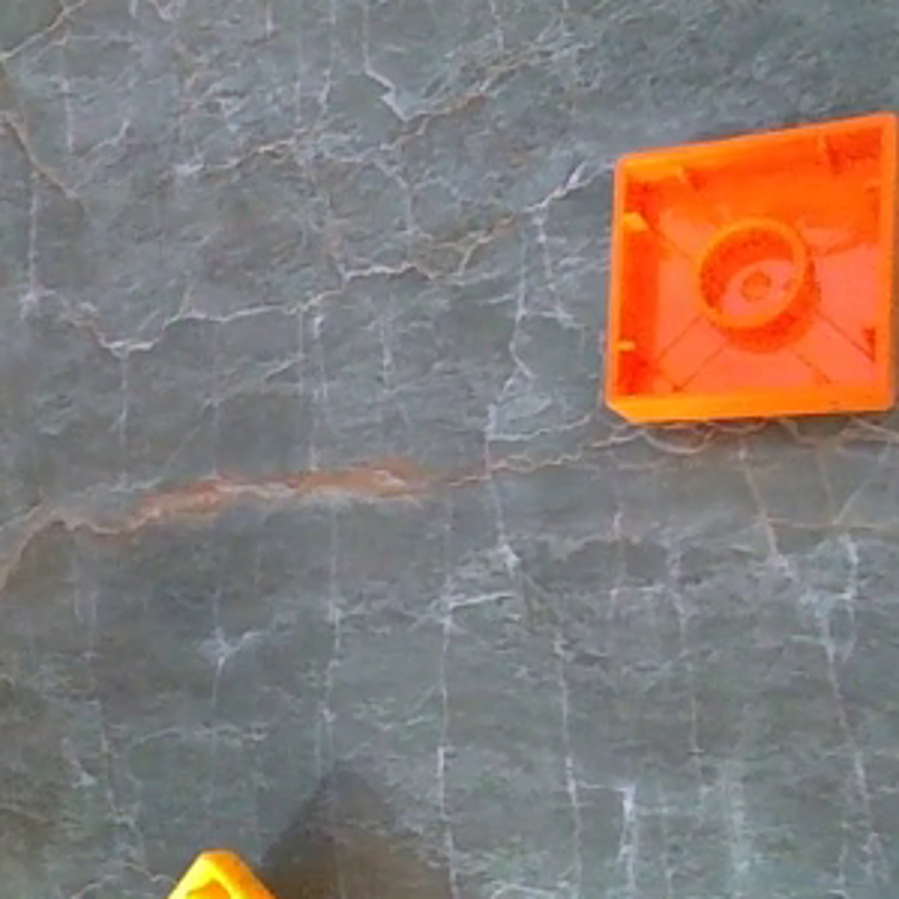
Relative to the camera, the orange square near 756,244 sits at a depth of 0.139 m.
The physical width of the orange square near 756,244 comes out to 0.032 m.
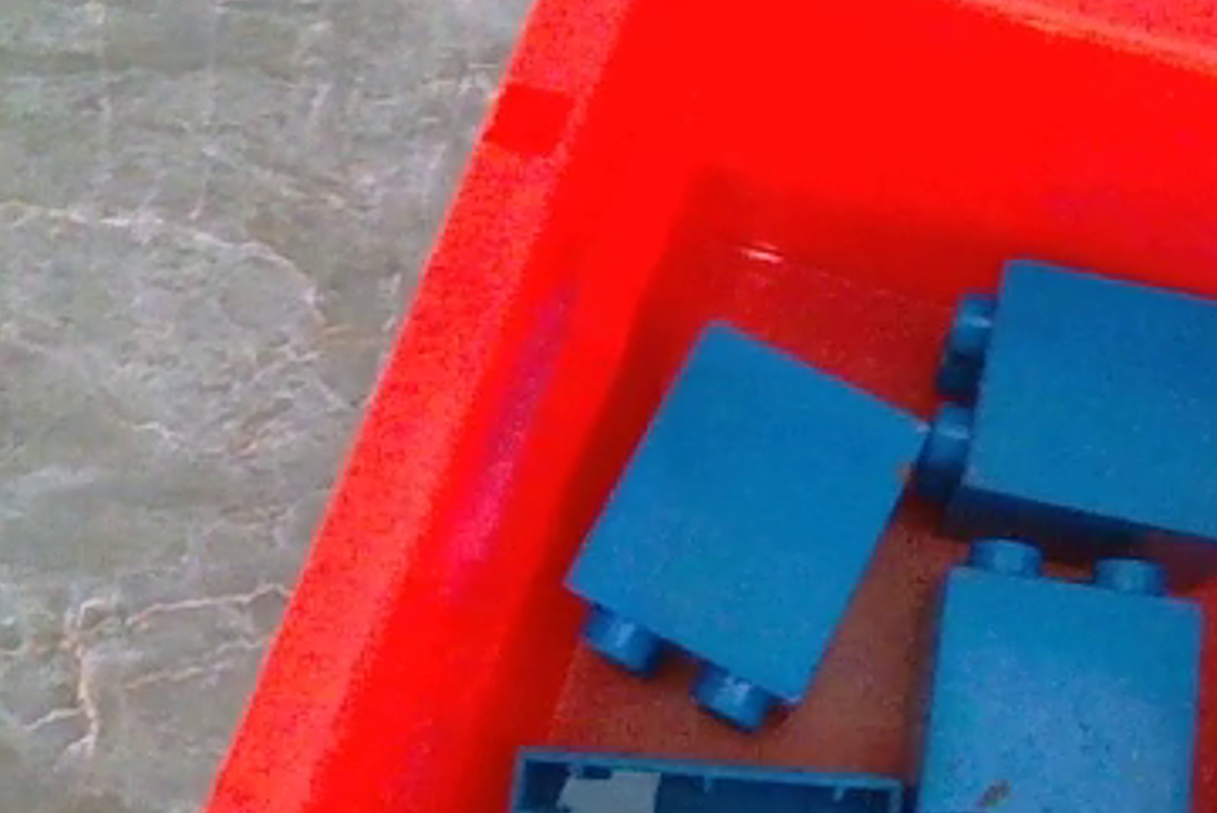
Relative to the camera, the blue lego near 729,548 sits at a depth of 0.160 m.
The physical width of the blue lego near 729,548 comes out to 0.032 m.
